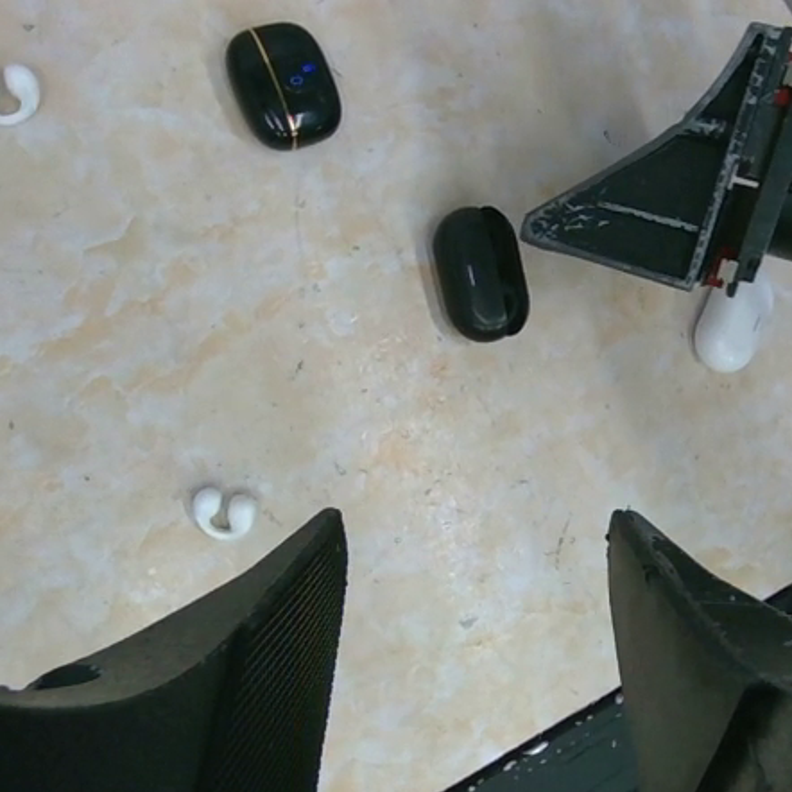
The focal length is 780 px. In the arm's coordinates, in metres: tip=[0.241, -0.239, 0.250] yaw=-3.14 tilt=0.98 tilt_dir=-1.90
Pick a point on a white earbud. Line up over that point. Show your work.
White earbud: pixel (241, 515)
Where the gripper would land: (260, 488)
Offset right in the picture ≈ -0.011 m
Offset up in the picture ≈ -0.011 m
Picture right, in the arm's axes = (cos(yaw), sin(yaw)) = (cos(-3.14), sin(-3.14)) = (-1.000, -0.002)
Picture up, in the arm's axes = (-sin(yaw), cos(yaw)) = (0.002, -1.000)
Move = offset right · picture right + offset up · picture up = -0.011 · (-1.000, -0.002) + (-0.011) · (0.002, -1.000) = (0.011, 0.011) m
Goal = tip + move = (0.241, -0.239) + (0.011, 0.011) = (0.252, -0.228) m
Length of the move = √(0.011² + 0.011²) = 0.016 m
Lined up before moving (within 0.02 m)? 0.016 < 0.02, so yes
